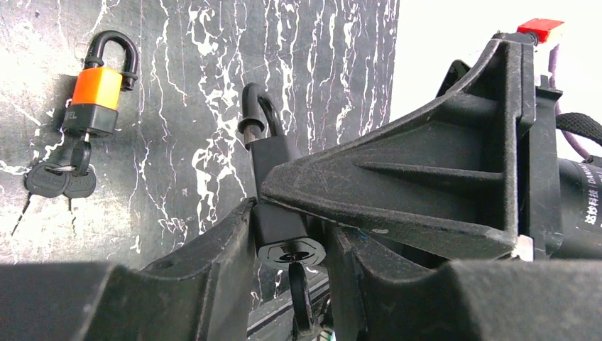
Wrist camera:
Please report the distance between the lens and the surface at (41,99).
20.3cm, roughly.
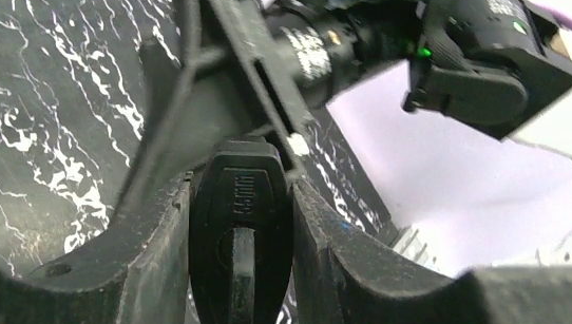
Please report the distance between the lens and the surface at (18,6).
46.8cm, roughly.
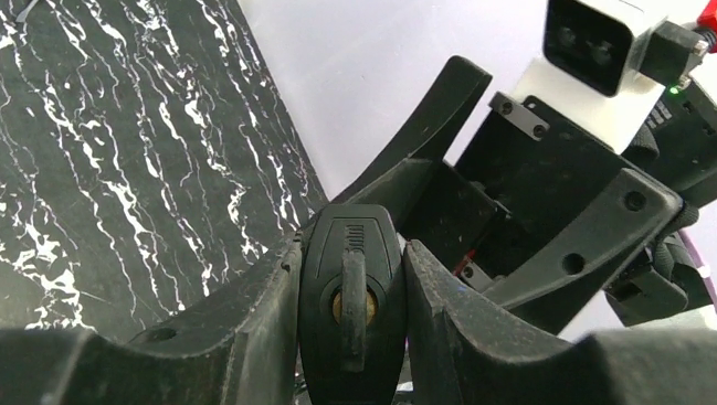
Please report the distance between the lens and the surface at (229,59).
78.2cm, roughly.
